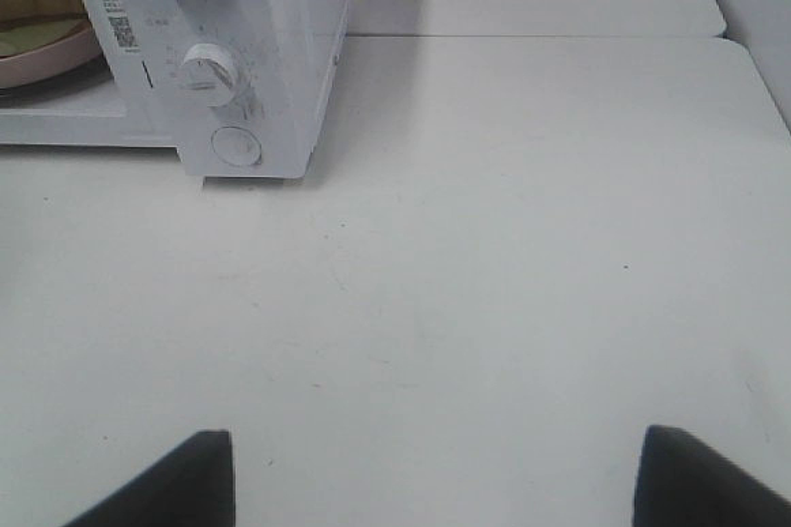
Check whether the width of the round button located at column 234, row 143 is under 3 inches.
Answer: yes
